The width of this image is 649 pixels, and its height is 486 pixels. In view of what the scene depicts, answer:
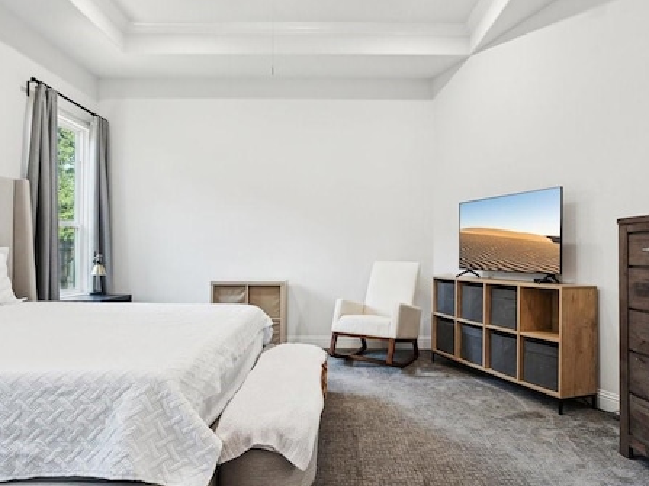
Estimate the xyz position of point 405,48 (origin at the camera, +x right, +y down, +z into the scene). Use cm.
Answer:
(76, -180, 386)

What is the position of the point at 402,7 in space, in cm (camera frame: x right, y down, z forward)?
(67, -200, 353)

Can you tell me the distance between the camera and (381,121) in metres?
4.45

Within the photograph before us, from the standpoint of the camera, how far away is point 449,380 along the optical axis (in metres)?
3.25

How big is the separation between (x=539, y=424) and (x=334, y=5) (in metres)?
3.44

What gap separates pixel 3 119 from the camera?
10.1 ft

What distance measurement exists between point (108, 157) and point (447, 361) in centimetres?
394

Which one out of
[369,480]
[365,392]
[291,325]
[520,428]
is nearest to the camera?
[369,480]

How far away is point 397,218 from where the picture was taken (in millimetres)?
4434

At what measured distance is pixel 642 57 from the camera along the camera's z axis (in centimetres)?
251

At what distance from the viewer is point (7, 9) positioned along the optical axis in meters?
3.07

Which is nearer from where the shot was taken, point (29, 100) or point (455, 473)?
point (455, 473)

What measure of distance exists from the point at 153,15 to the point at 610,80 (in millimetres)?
3622

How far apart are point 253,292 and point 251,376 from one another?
221cm

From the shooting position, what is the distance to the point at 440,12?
11.8 ft

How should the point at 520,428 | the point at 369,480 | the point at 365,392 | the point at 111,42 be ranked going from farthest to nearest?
the point at 111,42 → the point at 365,392 → the point at 520,428 → the point at 369,480

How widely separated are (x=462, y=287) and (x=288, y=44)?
8.73 ft

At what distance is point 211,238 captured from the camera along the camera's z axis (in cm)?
443

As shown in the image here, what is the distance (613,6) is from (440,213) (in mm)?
2149

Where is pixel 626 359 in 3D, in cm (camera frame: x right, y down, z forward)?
(149, 57, 204)

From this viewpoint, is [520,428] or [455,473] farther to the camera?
[520,428]

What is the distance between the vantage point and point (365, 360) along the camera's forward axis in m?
3.71

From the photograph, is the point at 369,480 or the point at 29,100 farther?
the point at 29,100
